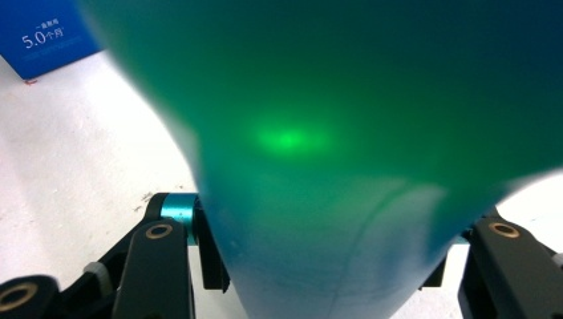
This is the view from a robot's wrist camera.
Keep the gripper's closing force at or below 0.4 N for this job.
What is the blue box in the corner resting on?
The blue box is resting on a whitish surface.
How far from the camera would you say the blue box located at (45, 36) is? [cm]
25.4cm.
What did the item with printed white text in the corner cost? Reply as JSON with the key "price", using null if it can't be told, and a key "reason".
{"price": null, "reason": "The photo doesn't show what it cost."}
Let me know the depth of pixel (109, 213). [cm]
18.1cm.
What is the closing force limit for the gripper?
0.4 N
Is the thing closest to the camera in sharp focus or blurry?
It is blurry.
